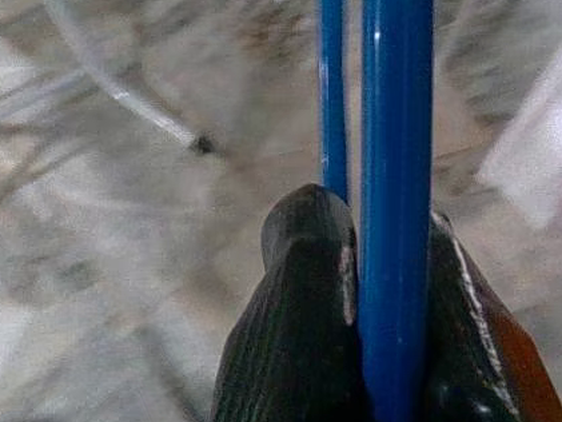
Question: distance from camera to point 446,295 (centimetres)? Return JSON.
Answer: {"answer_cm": 6.5}

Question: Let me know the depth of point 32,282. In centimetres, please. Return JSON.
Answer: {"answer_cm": 91.3}

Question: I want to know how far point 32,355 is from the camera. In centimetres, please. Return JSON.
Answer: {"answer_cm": 85.9}

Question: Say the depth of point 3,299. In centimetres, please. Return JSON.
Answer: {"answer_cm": 90.3}

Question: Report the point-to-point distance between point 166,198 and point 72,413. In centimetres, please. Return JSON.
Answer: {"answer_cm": 36.1}

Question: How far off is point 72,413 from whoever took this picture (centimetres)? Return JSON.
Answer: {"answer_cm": 82.1}

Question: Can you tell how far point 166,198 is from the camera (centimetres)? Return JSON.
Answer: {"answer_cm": 96.5}

